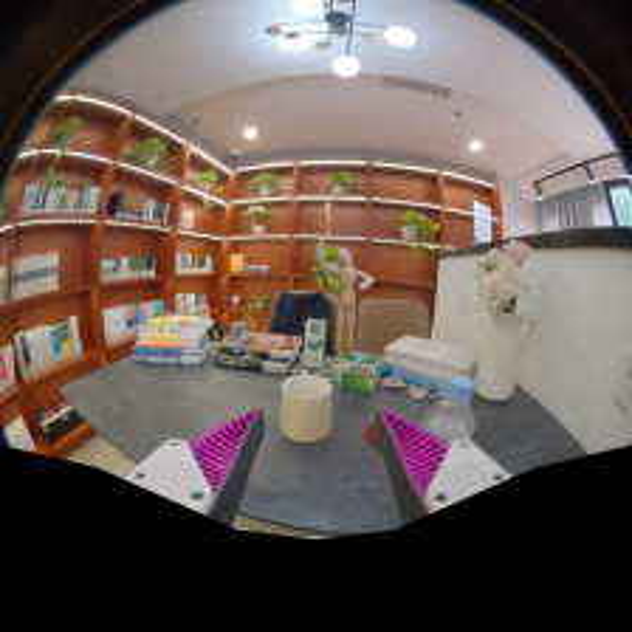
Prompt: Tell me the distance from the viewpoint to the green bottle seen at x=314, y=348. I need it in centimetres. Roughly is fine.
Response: 65 centimetres or so.

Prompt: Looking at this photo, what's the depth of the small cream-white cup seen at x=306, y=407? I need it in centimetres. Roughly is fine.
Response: It's 34 centimetres away.

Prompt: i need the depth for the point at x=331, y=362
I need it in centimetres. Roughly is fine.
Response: Its depth is about 71 centimetres.

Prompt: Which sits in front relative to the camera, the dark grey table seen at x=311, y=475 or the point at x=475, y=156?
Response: The dark grey table seen at x=311, y=475, it seems.

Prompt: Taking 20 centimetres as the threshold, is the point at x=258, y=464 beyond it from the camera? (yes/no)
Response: Yes.

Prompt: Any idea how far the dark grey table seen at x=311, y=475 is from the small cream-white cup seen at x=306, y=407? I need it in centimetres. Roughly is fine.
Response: roughly 10 centimetres

